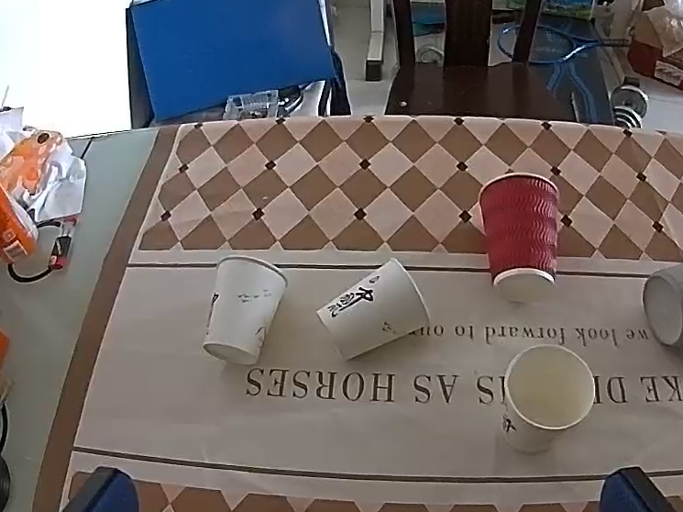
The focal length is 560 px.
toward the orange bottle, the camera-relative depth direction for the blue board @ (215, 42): closer
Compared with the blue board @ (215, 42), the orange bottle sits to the left in the photo.
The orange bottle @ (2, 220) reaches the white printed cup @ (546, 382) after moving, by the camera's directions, 23.7 inches to the right, 6.7 inches down and 5.7 inches back.
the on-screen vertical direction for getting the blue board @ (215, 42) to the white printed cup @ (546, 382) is down
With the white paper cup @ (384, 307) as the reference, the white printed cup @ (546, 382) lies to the right in the picture.
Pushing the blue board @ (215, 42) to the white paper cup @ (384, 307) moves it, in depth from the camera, closer
